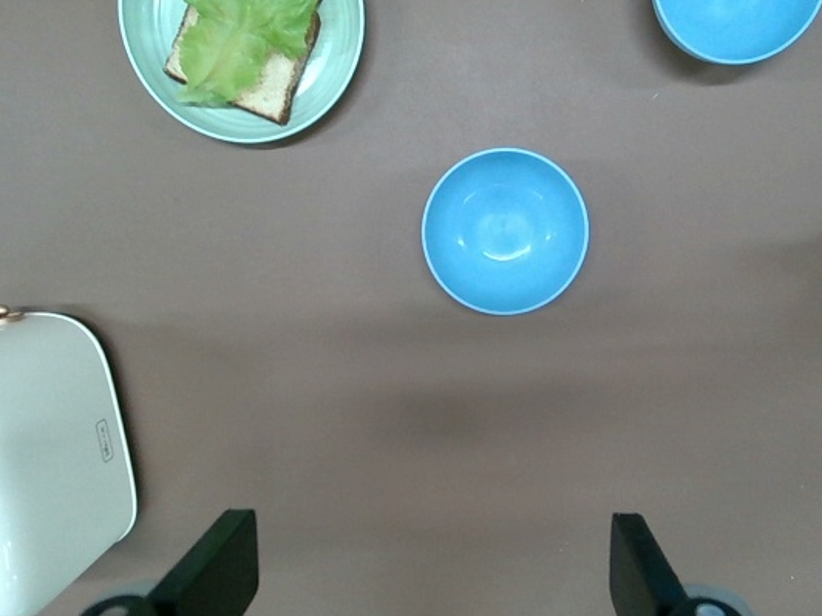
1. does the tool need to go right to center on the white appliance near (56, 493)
no
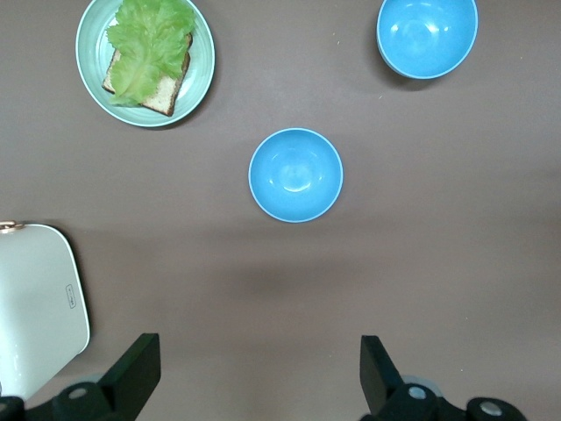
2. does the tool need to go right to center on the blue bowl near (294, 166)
yes
